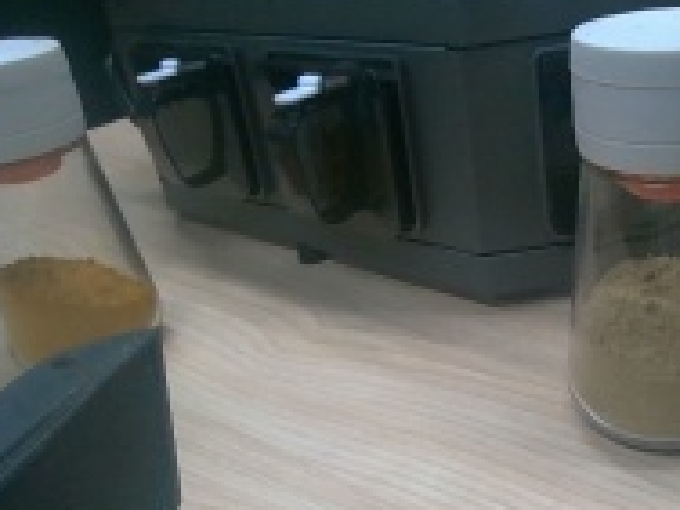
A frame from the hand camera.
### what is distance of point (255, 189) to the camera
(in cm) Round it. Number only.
48

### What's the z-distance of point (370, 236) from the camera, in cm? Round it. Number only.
42

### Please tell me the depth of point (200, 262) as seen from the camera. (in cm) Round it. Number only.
51

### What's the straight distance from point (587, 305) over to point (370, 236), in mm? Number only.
174

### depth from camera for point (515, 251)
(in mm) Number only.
367

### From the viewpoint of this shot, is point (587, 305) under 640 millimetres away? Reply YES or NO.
YES.

